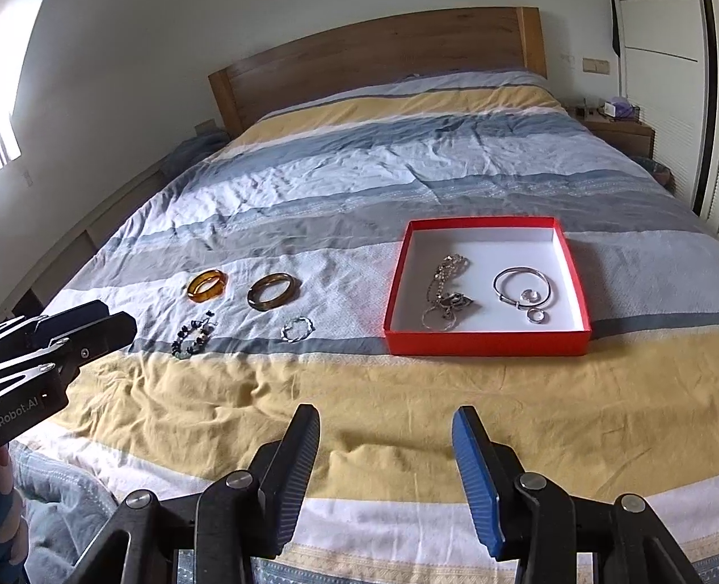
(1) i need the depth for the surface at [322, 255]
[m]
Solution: 0.540 m.
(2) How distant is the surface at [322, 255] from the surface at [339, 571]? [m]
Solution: 0.433 m.
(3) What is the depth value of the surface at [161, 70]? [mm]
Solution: 1675 mm.
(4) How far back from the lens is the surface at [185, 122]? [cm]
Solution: 193.7 cm.
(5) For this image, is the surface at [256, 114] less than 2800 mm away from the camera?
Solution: Yes.
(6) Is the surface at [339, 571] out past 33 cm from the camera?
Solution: No.
